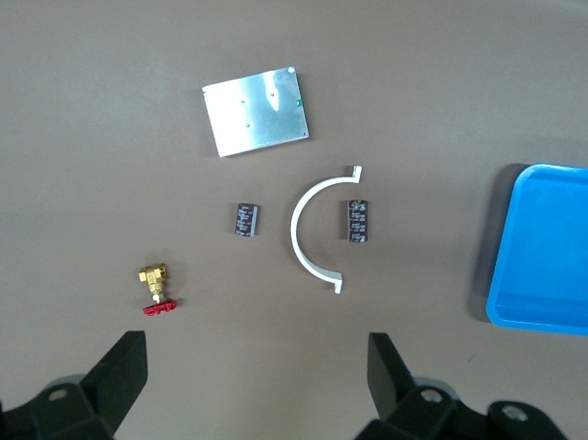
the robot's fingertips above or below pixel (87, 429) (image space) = above
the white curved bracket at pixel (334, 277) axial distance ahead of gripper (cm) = 41.6
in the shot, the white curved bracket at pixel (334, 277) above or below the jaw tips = above
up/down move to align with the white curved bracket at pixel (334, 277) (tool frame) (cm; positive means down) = 7.7
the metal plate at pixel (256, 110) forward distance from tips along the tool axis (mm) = 373
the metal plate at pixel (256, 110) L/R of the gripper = left
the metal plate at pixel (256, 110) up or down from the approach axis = up
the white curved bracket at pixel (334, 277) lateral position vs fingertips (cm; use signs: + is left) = -9.3
